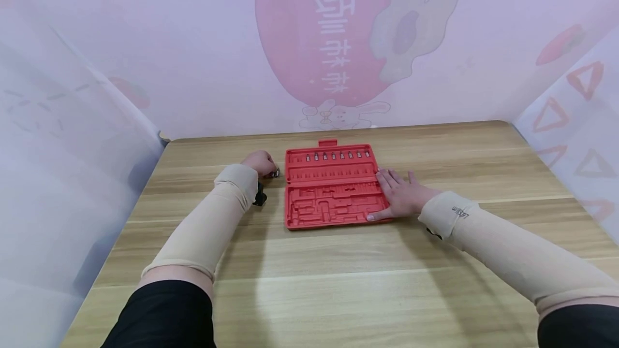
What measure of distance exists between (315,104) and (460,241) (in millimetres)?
452

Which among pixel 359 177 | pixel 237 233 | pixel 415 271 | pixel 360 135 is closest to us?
pixel 415 271

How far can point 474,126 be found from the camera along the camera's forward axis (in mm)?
712

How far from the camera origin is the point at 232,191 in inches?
16.30

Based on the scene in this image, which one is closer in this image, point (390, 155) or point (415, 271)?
point (415, 271)

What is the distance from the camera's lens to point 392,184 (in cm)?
52.1

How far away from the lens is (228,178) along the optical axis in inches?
16.85

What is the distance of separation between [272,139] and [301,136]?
8.8 centimetres

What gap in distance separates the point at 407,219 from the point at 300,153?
31.8 cm

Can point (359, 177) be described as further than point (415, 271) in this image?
Yes

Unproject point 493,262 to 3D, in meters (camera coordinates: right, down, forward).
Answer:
(0.226, 0.128, 0.307)

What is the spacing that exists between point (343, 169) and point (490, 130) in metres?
0.474

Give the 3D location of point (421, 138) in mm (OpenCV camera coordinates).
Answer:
(285, -112, 665)

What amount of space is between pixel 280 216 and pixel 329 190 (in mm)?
129

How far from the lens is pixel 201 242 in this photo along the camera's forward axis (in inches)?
13.16

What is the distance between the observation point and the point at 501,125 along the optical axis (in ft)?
2.308

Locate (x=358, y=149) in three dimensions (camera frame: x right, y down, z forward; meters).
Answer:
(0.100, -0.074, 0.625)

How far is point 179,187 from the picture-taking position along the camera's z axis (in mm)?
586

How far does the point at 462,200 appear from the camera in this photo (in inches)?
15.02

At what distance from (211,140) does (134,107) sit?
0.192m

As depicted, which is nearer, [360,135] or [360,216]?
[360,216]

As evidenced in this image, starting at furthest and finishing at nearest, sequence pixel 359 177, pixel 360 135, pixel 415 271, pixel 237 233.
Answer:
pixel 360 135, pixel 359 177, pixel 237 233, pixel 415 271

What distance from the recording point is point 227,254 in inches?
18.35
